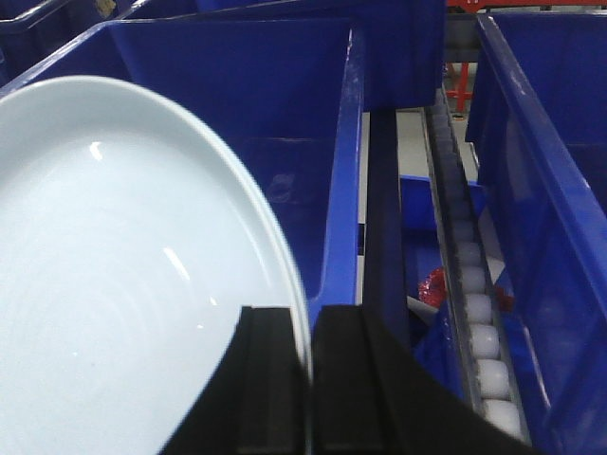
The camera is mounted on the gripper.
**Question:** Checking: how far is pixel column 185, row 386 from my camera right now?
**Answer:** Depth: 0.147 m.

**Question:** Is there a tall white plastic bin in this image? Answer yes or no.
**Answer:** no

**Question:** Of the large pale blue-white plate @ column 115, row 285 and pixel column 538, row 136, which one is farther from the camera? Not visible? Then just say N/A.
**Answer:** The more distant is pixel column 538, row 136.

